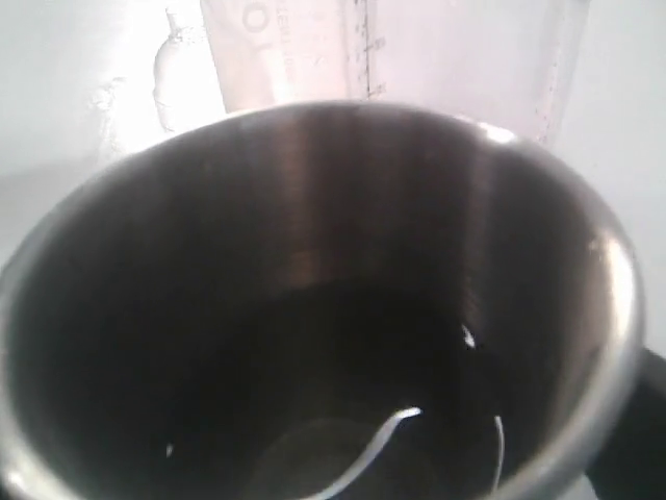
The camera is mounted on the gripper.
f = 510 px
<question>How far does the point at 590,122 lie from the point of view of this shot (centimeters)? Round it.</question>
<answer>39 cm</answer>
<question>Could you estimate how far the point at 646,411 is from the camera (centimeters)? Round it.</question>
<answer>7 cm</answer>
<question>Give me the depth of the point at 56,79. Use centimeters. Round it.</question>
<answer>49 cm</answer>
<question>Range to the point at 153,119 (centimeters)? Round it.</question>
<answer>42 cm</answer>
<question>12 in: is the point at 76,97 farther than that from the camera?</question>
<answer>yes</answer>
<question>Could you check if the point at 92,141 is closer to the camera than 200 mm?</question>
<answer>no</answer>
